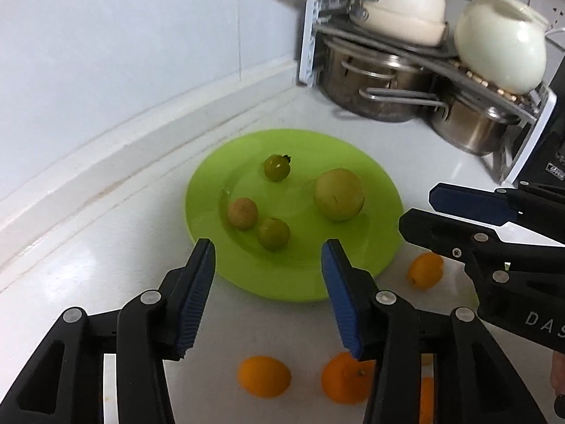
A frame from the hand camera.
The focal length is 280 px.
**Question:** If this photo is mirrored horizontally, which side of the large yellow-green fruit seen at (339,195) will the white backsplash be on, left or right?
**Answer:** right

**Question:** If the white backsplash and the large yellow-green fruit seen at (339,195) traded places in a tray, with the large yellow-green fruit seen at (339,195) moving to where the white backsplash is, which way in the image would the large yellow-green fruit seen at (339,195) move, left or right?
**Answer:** left

